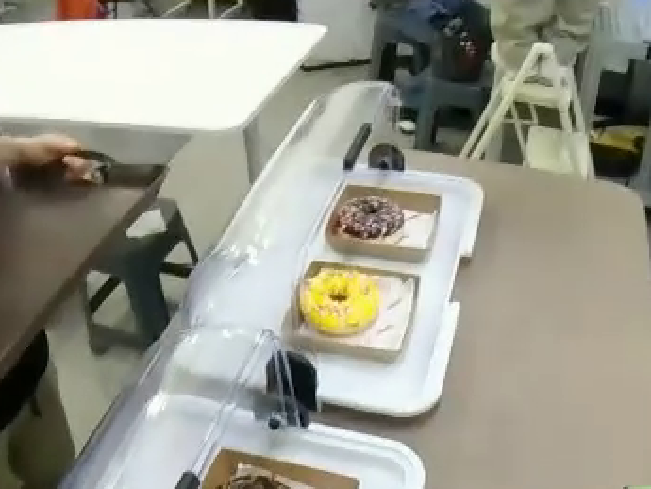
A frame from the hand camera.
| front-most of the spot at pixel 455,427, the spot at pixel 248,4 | The spot at pixel 455,427 |
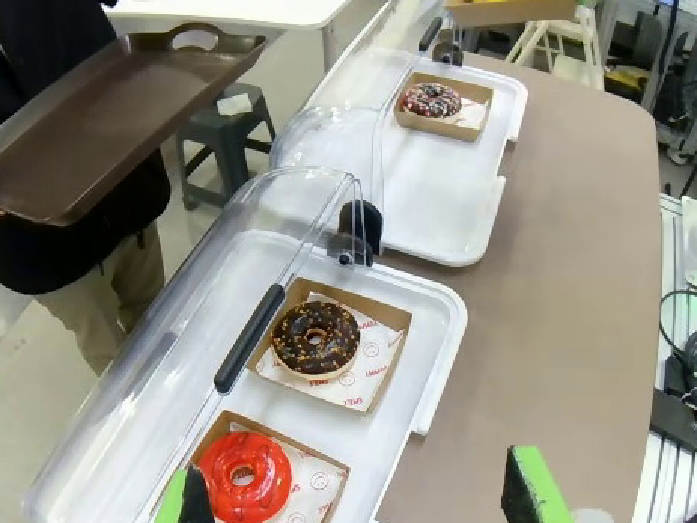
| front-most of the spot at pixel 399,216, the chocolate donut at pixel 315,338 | The chocolate donut at pixel 315,338 |
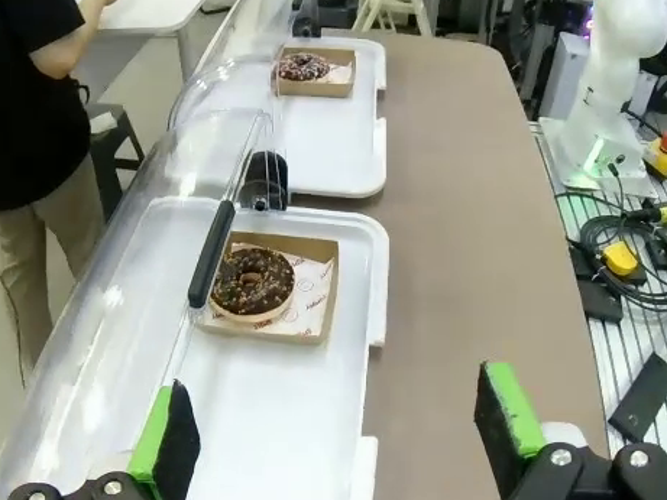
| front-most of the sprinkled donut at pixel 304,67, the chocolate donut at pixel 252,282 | The chocolate donut |
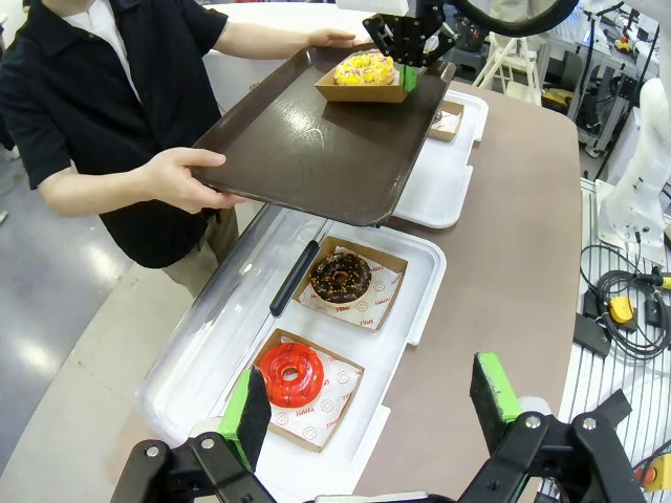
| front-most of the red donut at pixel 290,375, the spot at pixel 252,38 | The red donut at pixel 290,375 |
